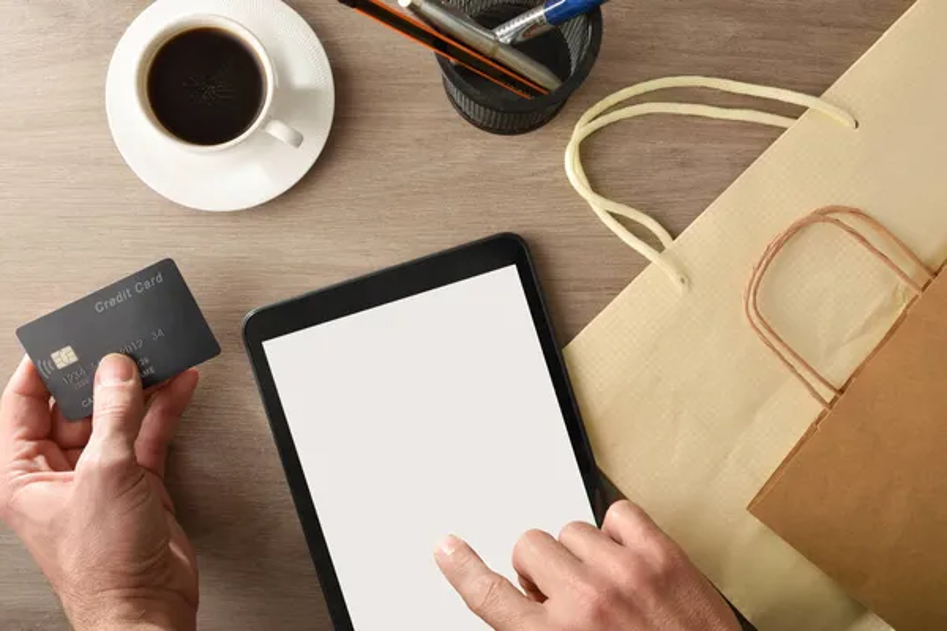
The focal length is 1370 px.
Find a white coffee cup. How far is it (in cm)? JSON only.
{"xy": [251, 46], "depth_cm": 70.4}
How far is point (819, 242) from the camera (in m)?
0.729
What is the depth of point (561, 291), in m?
0.736
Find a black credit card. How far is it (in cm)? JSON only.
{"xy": [120, 328], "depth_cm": 71.4}
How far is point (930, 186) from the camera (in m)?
0.723
